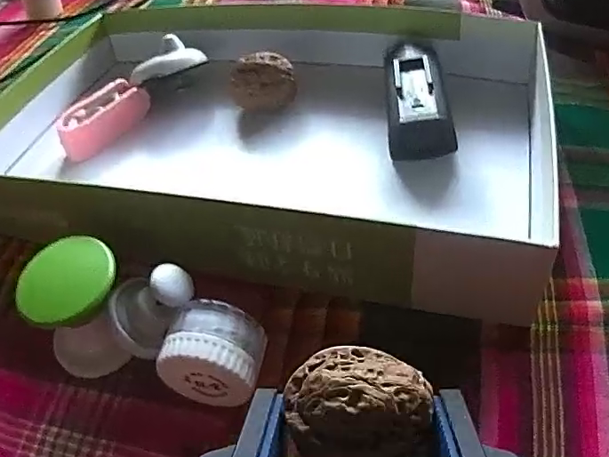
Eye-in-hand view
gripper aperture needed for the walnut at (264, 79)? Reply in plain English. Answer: The real-world width of the walnut at (264, 79) is close to 0.029 meters.
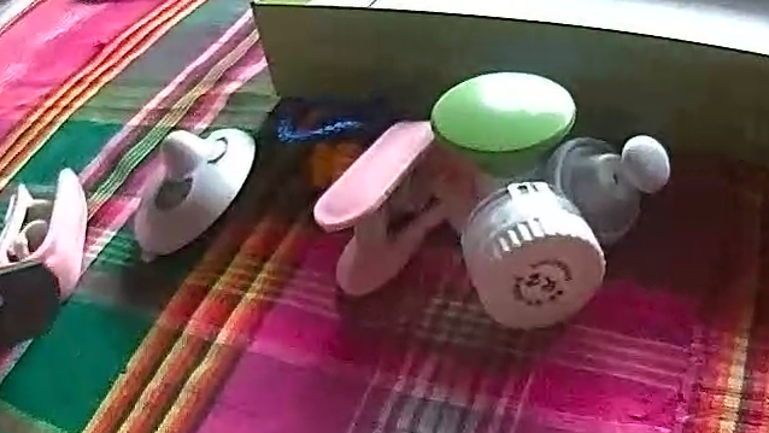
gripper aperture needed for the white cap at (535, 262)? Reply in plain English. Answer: The real-world width of the white cap at (535, 262) is close to 0.026 meters.
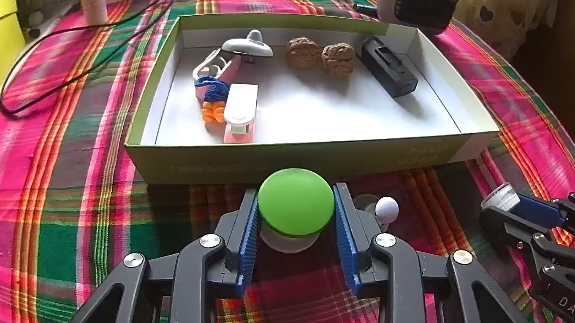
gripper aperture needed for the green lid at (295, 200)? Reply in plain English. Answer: The real-world width of the green lid at (295, 200) is close to 0.031 meters.
